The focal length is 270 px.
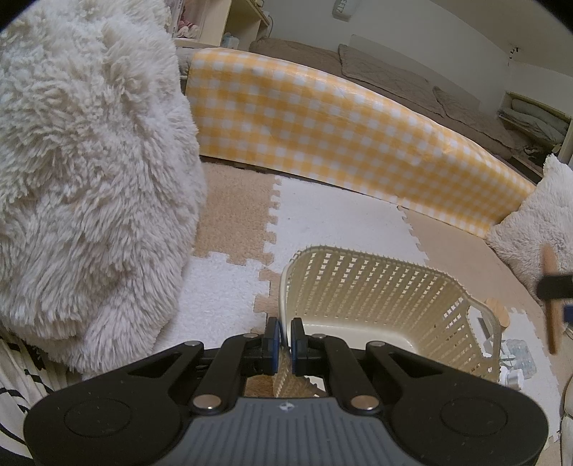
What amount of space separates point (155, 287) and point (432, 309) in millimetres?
275

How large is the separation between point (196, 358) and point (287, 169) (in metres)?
0.511

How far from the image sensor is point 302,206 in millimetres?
470

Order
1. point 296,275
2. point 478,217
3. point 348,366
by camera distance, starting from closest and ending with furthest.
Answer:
point 348,366 → point 296,275 → point 478,217

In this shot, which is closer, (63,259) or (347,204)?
(63,259)

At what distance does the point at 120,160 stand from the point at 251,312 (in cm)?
19.4

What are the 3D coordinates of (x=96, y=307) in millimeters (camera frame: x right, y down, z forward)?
(-131, 32, 150)

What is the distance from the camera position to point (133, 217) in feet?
0.522

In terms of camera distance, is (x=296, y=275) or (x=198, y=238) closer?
(x=296, y=275)

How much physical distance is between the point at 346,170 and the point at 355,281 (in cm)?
36.1

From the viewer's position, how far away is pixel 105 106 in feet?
0.376

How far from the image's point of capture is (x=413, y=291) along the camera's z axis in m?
0.258

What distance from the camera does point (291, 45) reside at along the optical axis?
1231 millimetres

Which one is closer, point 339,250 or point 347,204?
point 339,250

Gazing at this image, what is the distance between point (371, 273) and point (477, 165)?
1.572 feet

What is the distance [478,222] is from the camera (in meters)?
0.600

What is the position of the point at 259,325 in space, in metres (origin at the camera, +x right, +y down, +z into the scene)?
(-0.027, 0.066, 0.267)

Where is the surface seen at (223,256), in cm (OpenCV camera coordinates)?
(-7.7, -0.6, 32.8)

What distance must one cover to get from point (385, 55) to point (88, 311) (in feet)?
6.964

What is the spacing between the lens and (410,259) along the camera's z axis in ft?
1.399

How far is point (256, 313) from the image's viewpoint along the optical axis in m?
0.277

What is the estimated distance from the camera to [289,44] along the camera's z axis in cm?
122.7

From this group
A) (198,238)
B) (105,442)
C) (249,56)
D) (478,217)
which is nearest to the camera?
(105,442)
